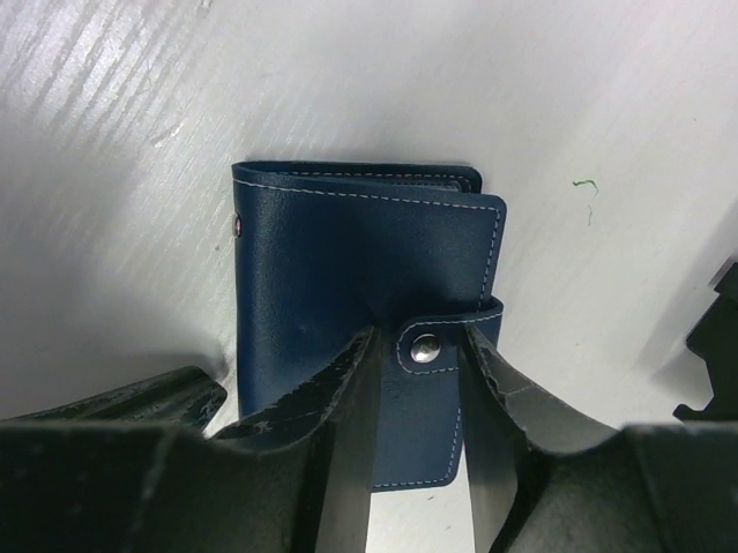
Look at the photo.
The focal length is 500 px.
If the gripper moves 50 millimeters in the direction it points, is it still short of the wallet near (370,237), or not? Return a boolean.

false

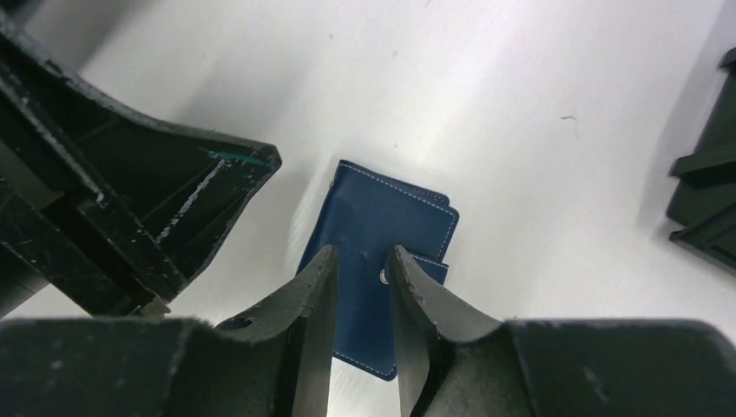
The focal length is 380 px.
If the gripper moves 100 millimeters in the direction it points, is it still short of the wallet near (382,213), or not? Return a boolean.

false

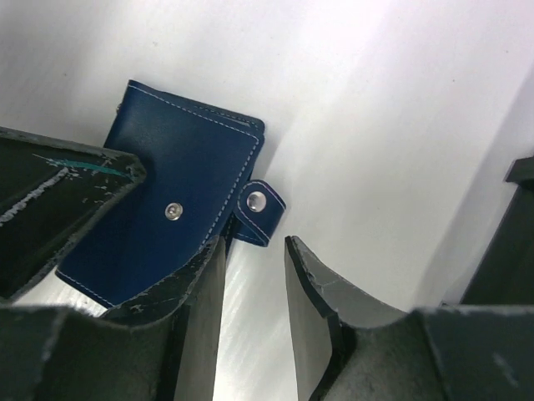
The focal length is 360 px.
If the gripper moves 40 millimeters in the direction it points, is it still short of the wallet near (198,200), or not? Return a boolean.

false

